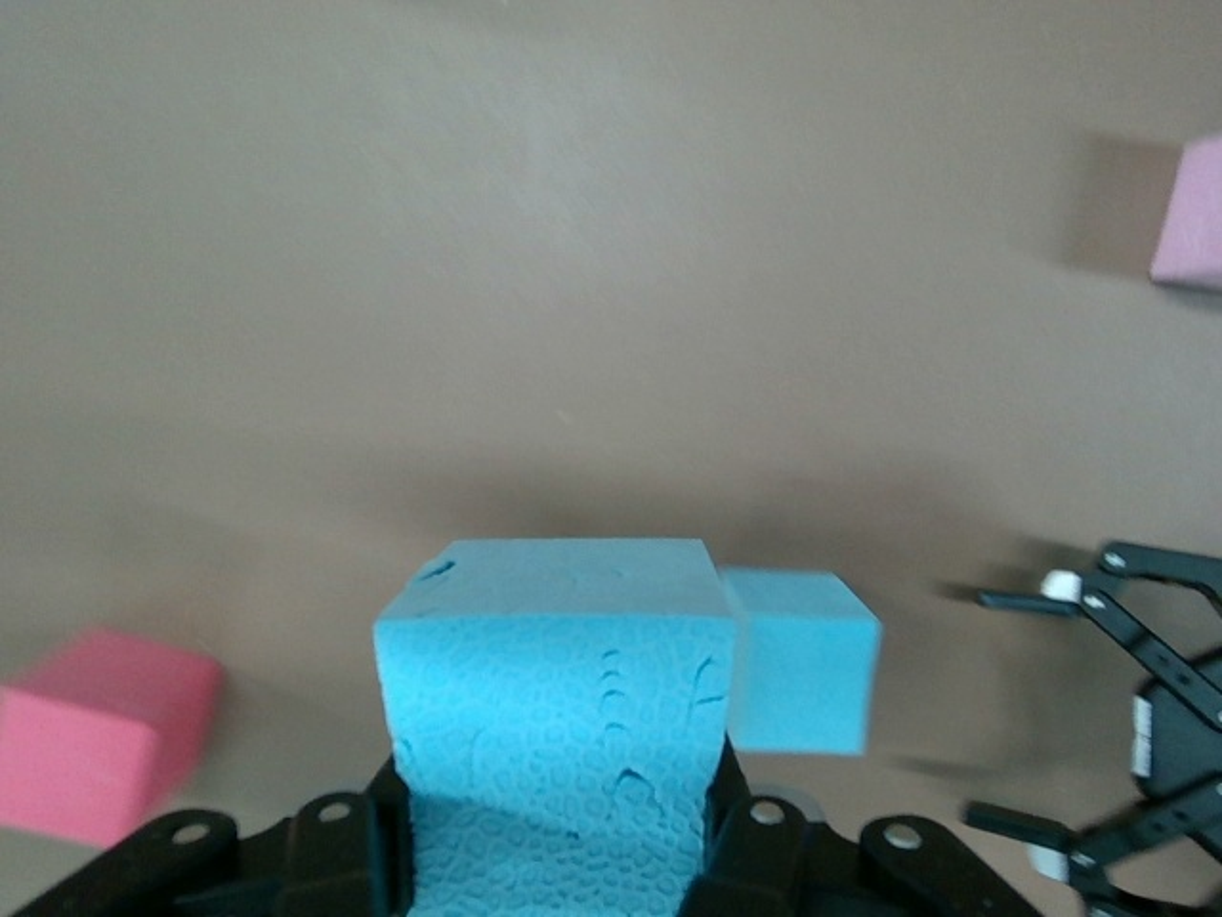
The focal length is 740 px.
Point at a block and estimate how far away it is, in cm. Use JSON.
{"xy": [104, 725], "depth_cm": 29.3}
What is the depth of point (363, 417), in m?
0.336
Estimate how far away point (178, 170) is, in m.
0.311
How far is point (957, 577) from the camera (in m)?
0.370
